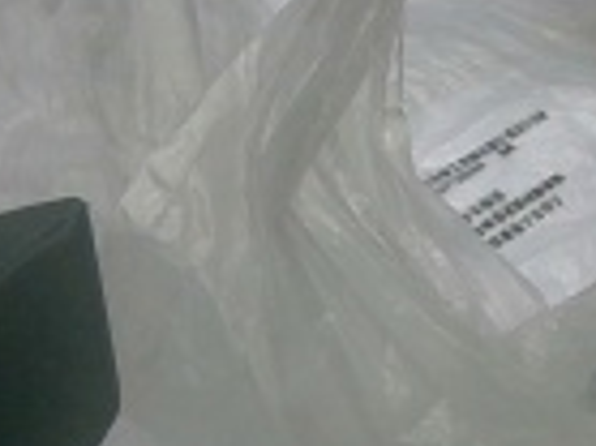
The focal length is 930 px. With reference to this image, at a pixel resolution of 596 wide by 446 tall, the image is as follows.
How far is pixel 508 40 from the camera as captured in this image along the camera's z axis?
28.1cm

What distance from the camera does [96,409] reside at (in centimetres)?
9.4

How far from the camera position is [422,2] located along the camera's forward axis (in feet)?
0.963

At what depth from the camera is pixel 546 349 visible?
13.1 centimetres

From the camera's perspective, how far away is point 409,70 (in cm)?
26.6

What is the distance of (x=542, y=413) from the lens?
126mm

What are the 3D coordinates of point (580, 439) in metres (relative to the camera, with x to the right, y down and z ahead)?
(0.040, 0.031, 0.125)

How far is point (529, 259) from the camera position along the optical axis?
0.208 m

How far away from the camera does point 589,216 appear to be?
221 millimetres

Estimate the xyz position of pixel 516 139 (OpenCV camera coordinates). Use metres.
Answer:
(0.059, -0.023, 0.244)

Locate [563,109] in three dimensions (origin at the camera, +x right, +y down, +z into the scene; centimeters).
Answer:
(7.5, -3.2, 25.6)

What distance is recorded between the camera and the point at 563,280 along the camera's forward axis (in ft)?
0.663

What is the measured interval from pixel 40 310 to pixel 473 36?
22.0 centimetres
